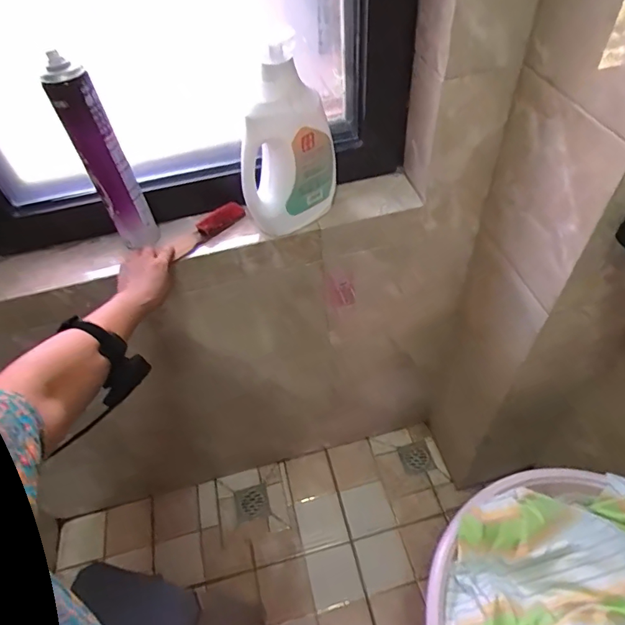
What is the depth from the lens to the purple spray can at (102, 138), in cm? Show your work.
Edge pixels: (49, 50), (149, 246)
Physical size parallel to the image plane ≈ 34.6 cm
Size in the image = √((149 - 49)² + (246 - 50)²) = 220 px
Focal length ≈ 450 px
Distance from the camera = focal length · physical size / size in the image = 450 · 34.6 / 220 = 70.8 cm
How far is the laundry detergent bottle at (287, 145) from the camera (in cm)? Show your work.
Edge pixels: (281, 29), (291, 233)
Physical size parallel to the image plane ≈ 33.3 cm
Size in the image = √((291 - 281)² + (233 - 29)²) = 204 px
Distance from the camera = focal length · physical size / size in the image = 450 · 33.3 / 204 = 73.5 cm
